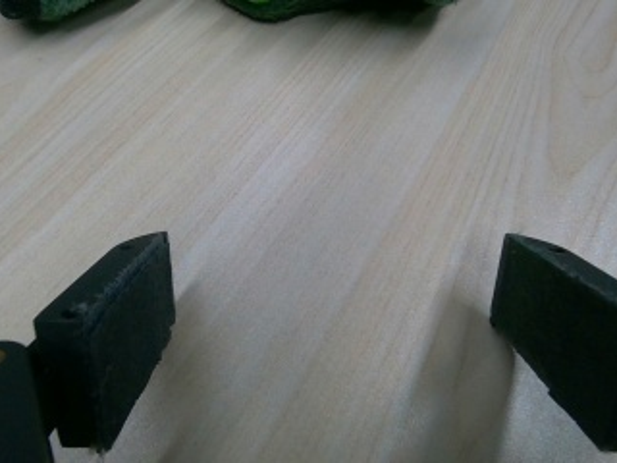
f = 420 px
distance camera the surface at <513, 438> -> 9.3 centimeters
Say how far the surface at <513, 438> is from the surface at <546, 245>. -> 4.5 centimeters
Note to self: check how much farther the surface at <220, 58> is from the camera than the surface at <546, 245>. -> 6.5 centimeters
